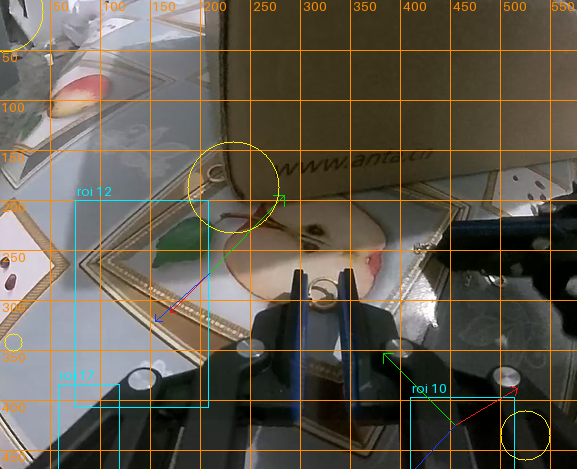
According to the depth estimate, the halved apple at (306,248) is 145 mm from the camera.
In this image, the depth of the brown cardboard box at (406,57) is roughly 104 mm.
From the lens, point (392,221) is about 155 mm away.
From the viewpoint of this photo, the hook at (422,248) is 147 mm away.
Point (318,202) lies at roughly 159 mm from the camera.
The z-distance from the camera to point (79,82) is 214 mm.
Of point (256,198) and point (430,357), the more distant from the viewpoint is point (256,198).
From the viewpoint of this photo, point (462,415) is 65 mm away.
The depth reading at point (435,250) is 145 mm.
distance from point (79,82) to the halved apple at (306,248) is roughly 219 mm
